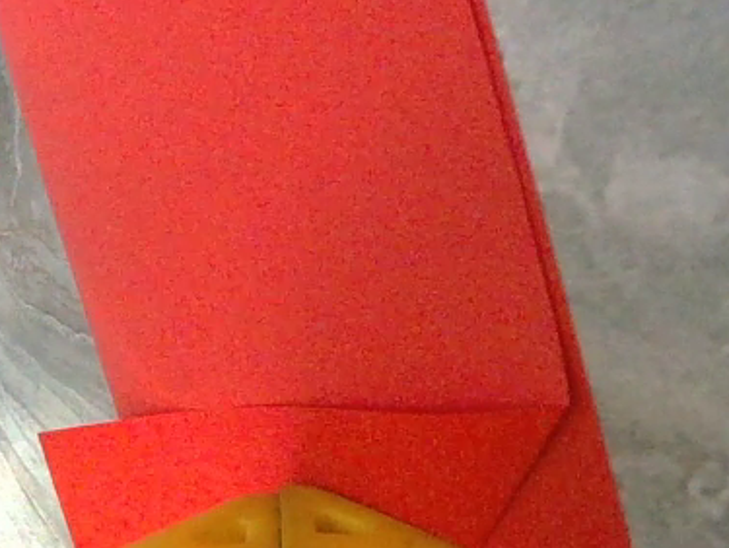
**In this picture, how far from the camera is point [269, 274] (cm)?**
8.7

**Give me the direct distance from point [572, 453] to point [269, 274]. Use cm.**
3.9

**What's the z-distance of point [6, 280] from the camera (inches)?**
6.8

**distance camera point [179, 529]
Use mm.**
80

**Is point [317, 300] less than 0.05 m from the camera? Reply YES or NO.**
NO

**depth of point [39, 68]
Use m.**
0.119

